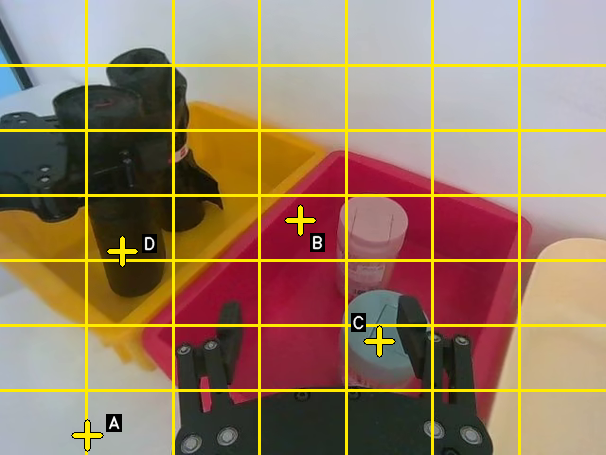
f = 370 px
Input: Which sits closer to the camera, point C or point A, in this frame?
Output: point C
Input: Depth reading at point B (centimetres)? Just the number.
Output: 32.4
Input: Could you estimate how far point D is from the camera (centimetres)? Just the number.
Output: 26.8
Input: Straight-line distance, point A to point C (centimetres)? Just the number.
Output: 20.4
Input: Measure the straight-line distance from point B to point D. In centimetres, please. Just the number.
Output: 14.2
